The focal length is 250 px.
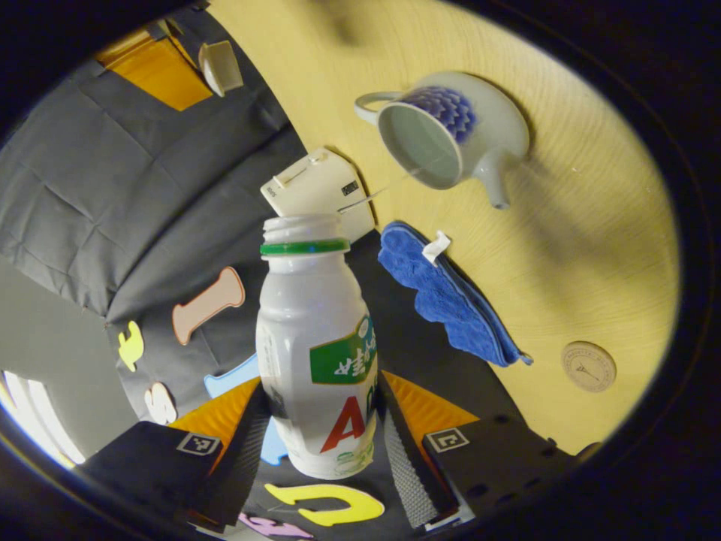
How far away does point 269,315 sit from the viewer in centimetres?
9.0

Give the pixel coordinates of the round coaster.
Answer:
(587, 366)

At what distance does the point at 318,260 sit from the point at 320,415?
79 mm

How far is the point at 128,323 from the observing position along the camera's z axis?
1.984 ft

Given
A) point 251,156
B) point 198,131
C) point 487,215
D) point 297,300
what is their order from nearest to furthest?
point 297,300, point 487,215, point 198,131, point 251,156

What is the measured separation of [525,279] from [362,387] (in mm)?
242

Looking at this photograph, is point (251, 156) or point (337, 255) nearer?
point (337, 255)

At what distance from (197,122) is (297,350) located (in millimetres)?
672

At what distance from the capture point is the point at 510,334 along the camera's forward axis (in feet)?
1.06

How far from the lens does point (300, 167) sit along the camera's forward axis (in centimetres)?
40.1

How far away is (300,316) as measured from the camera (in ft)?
0.28

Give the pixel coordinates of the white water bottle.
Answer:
[318, 339]

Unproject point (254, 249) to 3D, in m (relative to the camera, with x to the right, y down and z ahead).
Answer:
(-0.303, -0.069, 0.638)

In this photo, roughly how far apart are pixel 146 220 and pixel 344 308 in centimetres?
79.7

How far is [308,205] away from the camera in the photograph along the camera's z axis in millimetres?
395

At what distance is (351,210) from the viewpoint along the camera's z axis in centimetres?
46.0

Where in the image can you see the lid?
[218,66]

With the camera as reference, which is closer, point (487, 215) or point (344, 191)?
point (487, 215)

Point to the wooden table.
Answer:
(573, 249)

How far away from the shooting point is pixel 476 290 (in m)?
0.35

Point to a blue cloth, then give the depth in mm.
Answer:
[445,300], 390 mm

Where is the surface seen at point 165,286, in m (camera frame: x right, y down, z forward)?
(-0.684, 0.064, 0.645)

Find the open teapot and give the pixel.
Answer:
(483, 120)
